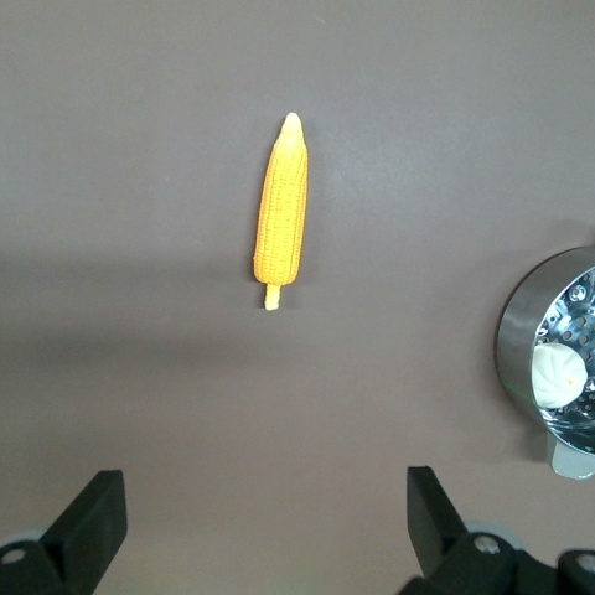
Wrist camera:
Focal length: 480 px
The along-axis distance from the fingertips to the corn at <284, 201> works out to 35.4 cm.
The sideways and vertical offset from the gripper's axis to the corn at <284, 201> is 0.1 cm left and 12.2 cm up.
